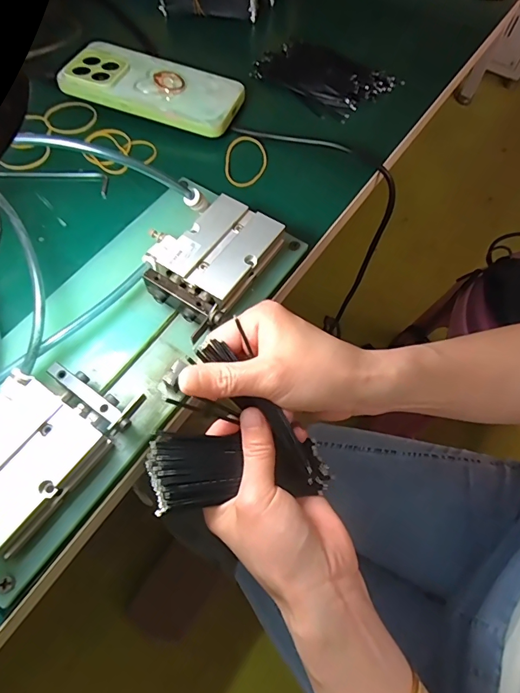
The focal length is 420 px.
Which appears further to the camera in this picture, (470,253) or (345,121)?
(470,253)

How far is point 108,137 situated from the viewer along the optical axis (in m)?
0.371

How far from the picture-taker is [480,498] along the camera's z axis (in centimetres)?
41.6

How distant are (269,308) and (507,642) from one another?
323 mm

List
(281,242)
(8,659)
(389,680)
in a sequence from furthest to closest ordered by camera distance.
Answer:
(8,659)
(281,242)
(389,680)

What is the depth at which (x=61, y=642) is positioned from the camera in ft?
2.552

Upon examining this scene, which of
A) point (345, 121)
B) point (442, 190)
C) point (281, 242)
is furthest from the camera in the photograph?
point (442, 190)

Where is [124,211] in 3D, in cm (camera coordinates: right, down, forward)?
(-10.7, -10.7, 33.3)

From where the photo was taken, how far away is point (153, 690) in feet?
2.593

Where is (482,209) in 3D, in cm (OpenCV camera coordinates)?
(74.0, -45.5, 140.4)

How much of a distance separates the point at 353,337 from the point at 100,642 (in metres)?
0.851

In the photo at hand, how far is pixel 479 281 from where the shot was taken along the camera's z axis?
654mm

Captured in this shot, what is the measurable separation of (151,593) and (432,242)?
1.262 meters

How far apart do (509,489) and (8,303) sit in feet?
1.554

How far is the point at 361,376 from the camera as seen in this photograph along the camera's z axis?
236 mm

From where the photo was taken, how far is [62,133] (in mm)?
378

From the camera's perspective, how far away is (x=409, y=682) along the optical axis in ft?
0.734

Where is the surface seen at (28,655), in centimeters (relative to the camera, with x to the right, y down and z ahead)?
(-41.9, 55.9, 76.3)

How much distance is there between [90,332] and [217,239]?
10.5 cm

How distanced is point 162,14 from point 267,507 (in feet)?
1.697

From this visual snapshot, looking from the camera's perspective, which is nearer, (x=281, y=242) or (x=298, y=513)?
(x=298, y=513)

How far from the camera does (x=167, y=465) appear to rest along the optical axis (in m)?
0.242

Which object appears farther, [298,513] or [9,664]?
[9,664]
